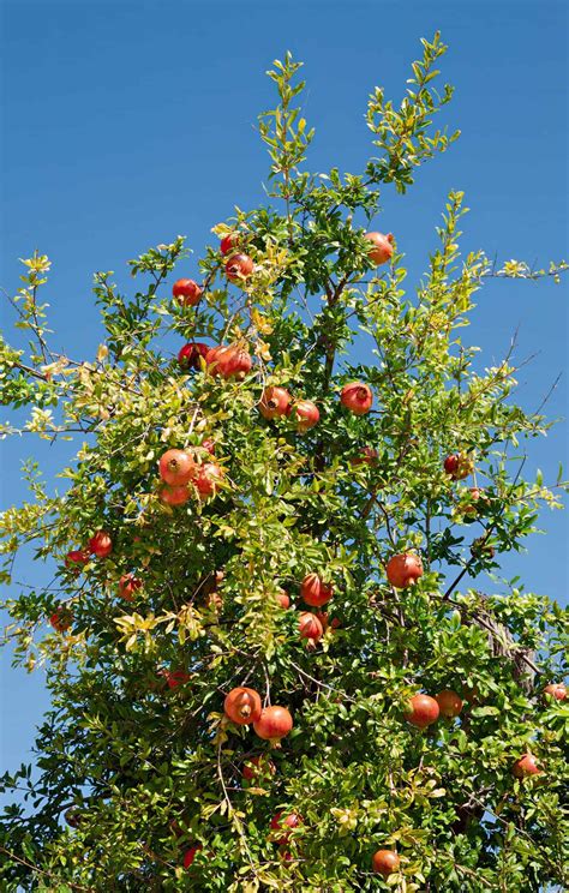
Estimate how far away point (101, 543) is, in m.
5.15
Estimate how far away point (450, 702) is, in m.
5.04
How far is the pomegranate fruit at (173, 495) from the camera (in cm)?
443.4
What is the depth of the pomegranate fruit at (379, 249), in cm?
560.9
